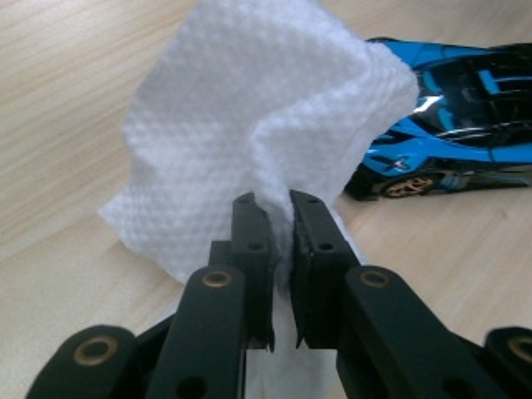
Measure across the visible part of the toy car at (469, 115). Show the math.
Actual size ≈ 6.3 cm
Endpoints: (466, 47), (474, 188)
Size in the image = √((474 - 466)² + (188 - 47)²) = 141 px
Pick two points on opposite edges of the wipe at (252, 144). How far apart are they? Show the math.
Actual size ≈ 6.1 cm
Endpoints: (150, 75), (334, 200)
Size in the image = √((334 - 150)² + (200 - 75)²) = 222 px
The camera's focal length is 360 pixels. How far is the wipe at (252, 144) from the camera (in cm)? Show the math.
Distance from the camera = focal length · actual size / size in the image = 360 · 6.1 / 222 = 9.9 cm
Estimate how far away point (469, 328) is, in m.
0.134
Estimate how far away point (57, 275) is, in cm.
12.0
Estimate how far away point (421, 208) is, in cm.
15.2
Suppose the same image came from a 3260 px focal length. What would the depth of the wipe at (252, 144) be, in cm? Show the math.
Distance from the camera = focal length · actual size / size in the image = 3260 · 6.1 / 222 = 89.6 cm
